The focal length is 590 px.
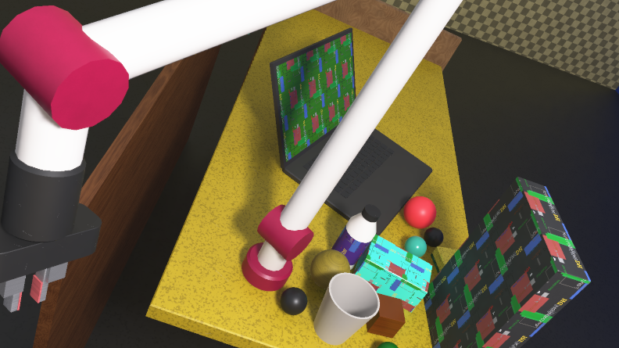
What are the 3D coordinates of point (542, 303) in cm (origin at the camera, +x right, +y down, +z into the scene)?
(31.7, 17.6, 79.3)

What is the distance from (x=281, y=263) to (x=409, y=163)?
554mm

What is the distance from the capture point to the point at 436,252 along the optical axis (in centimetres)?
115.0

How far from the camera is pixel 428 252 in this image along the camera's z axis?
1.17 m

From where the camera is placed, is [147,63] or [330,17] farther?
[330,17]

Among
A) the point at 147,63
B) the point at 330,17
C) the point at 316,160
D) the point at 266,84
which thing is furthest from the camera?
the point at 330,17

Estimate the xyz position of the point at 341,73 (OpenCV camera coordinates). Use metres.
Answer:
(0.074, -0.229, 1.340)

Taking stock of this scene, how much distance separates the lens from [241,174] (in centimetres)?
112.3

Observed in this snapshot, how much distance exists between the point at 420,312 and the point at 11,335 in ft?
3.29

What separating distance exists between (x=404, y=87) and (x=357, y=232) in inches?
31.94

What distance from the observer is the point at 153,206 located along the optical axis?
1.87 meters

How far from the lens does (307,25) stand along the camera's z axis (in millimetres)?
1747

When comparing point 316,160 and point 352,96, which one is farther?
point 352,96

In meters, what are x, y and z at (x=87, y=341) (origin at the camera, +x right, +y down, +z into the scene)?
(-0.558, 0.421, 1.492)

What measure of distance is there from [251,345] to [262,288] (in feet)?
0.31

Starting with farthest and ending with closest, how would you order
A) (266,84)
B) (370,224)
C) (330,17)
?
(330,17) → (266,84) → (370,224)

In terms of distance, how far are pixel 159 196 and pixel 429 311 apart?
3.859ft

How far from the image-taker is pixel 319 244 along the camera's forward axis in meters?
1.06

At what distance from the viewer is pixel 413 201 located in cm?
118.7

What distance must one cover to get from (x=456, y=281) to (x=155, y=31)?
714mm

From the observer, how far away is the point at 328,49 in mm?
1269

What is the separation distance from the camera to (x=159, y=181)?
1.71m

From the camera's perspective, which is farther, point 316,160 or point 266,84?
point 266,84
